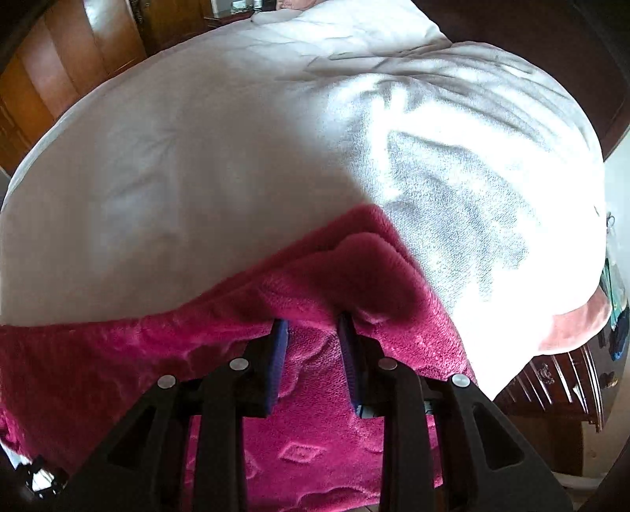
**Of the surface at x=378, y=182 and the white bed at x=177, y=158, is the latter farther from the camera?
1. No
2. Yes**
2. Yes

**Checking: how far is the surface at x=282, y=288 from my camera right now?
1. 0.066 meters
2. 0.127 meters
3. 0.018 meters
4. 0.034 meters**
2. 0.127 meters

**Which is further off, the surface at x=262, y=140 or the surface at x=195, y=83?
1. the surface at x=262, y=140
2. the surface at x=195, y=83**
2. the surface at x=195, y=83

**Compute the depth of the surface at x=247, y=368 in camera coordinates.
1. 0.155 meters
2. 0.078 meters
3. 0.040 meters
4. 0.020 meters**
2. 0.078 meters

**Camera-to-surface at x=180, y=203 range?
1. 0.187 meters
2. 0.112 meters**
1. 0.187 meters

